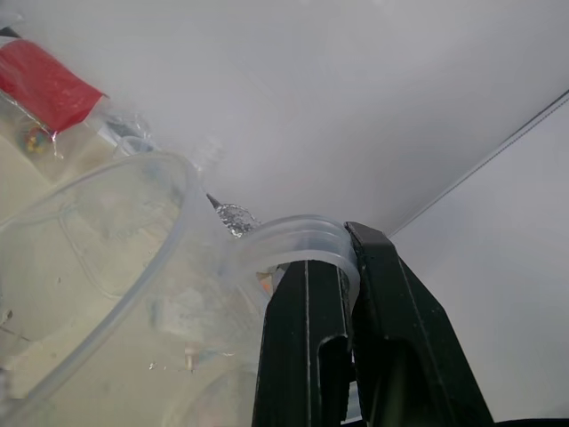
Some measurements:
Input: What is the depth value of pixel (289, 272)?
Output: 7.1 cm
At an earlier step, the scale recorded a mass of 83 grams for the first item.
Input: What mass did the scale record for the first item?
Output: 83 grams
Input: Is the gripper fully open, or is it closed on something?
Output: The gripper appears to be closed on something.
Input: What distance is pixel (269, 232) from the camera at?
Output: 8.1 cm
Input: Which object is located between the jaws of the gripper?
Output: The rim of a translucent cup
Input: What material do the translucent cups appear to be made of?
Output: They appear to be made of clear plastic.
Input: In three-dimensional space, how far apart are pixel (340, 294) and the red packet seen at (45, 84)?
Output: 53.3 cm
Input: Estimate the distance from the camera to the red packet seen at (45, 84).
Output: 45.2 cm
